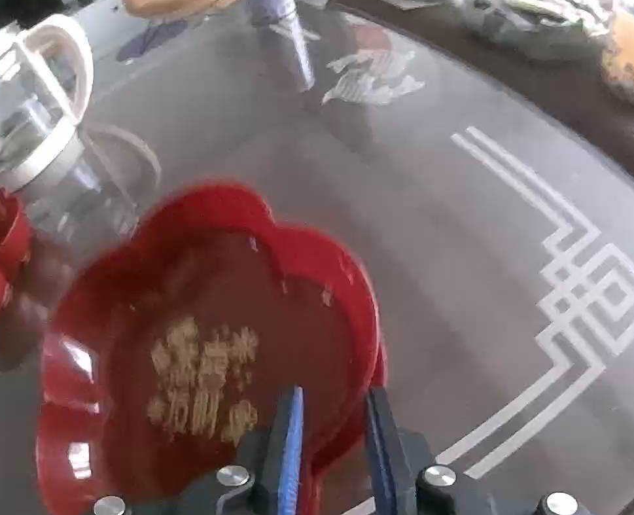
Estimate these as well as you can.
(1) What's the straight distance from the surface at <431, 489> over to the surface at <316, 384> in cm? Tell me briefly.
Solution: Close to 8.9 cm.
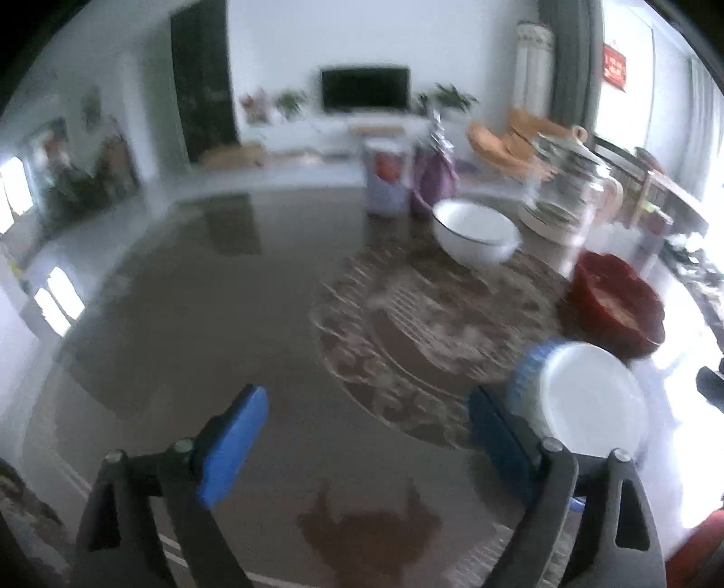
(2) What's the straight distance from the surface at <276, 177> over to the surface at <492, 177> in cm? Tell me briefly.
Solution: Close to 179.2 cm.
